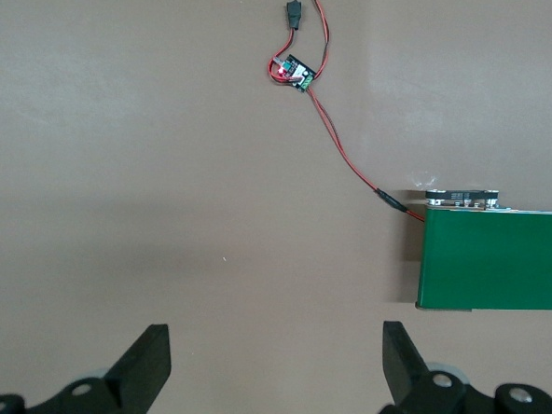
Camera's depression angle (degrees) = 80
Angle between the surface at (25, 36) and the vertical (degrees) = 90
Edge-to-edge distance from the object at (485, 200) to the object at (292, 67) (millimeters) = 229
